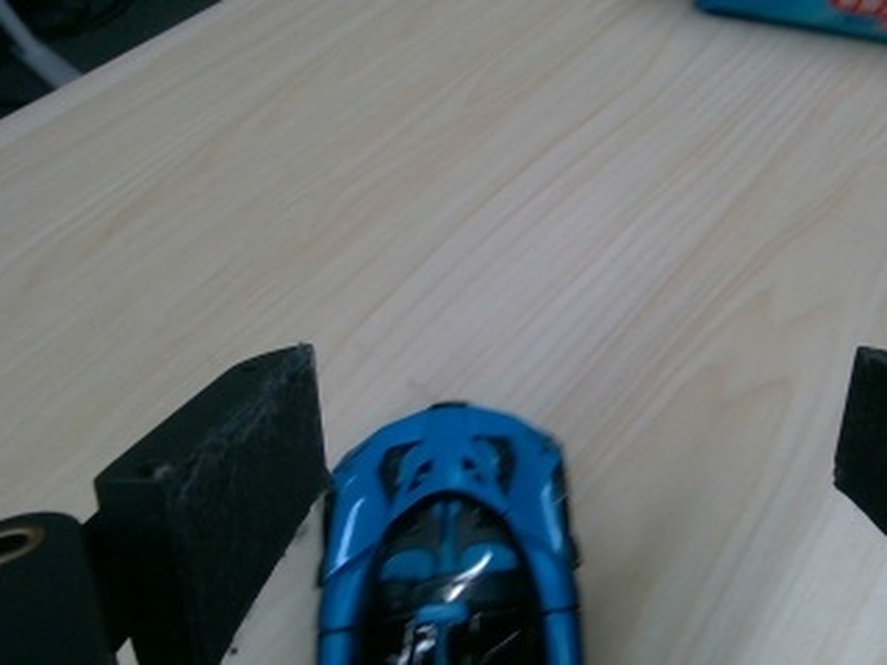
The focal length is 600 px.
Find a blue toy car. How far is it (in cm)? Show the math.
Position in the image: (450, 561)
Edges: (328, 533), (569, 533)
Size in the image = 569 − 328 = 241 px
Actual size ≈ 6.2 cm
Depth = focal length × actual size ÷ size in the image = 600 × 6.2 ÷ 241 = 15.4 cm
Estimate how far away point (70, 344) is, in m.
0.225
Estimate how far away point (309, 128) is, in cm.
28.4
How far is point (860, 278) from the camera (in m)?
0.223
